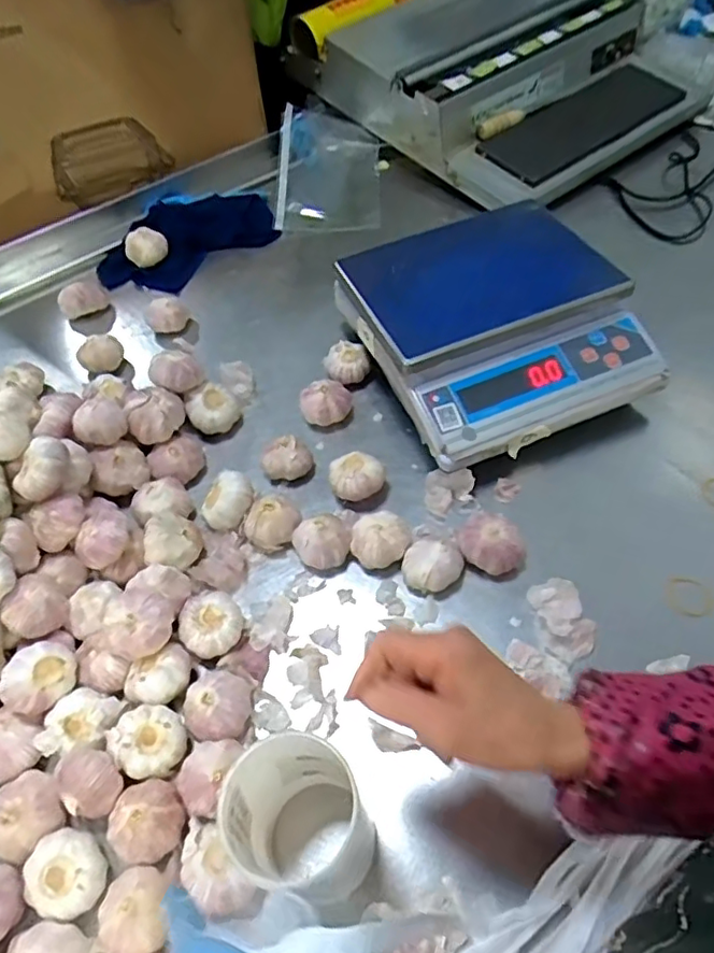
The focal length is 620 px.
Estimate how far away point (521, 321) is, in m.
0.676
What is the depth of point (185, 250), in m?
0.951
